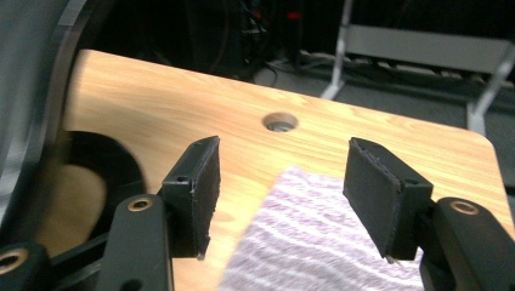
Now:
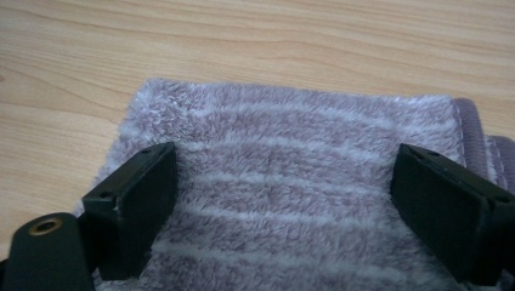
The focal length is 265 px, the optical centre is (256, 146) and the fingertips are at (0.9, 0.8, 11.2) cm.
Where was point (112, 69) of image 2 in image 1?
[261, 161]
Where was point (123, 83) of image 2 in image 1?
[266, 168]
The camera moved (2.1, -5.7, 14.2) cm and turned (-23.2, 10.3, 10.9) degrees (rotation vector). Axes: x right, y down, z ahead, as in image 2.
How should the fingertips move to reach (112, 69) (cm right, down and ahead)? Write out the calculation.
Match in image 1: (261, 161)
Lens distortion: small
With the camera's turn undone = (261, 161) rotated by (23.2, -10.3, -10.9) degrees = (204, 53)
Shift in x = 204 − 112 = 92 px
Pixels from centre = 204 − 256 = -52 px
Depth = (focal length × move right − pixels from centre × move ahead) / shift = (265 × 2.1 − (-52) × 14.2) / 92 = (556.5 − (-738.4)) / 92 = 1294.9 / 92 = 14.1 cm
Right of the camera = (x − centre x) × depth / focal length = (112 − 256) × 14.1 / 265 = -7.7 cm
Down from the camera = (y − centre y) × depth / focal length = (69 − 146) × 14.1 / 265 = -4.1 cm
Offset = (right, down, depth) − fingertips = (-7.7, -4.1, 14.1) − (0.9, 0.8, 11.2) = (-8.6, -4.9, 2.9) cm
Between the fingers? no
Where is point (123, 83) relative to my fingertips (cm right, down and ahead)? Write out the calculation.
Match in image 1: (266, 168)
Lens distortion: small
With the camera's turn undone = (266, 168) rotated by (23.2, -10.3, -10.9) degrees = (210, 60)
Shift in x = 210 − 123 = 87 px
Pixels from centre = 210 − 256 = -46 px
Depth = (focal length × move right − pixels from centre × move ahead) / shift = (265 × 2.1 − (-46) × 14.2) / 87 = (556.5 − (-653.2)) / 87 = 1209.7 / 87 = 13.9 cm
Right of the camera = (x − centre x) × depth / focal length = (123 − 256) × 13.9 / 265 = -7.0 cm
Down from the camera = (y − centre y) × depth / focal length = (83 − 146) × 13.9 / 265 = -3.3 cm
Offset = (right, down, depth) − fingertips = (-7.0, -3.3, 13.9) − (0.9, 0.8, 11.2) = (-7.9, -4.1, 2.7) cm
Between the fingers? no
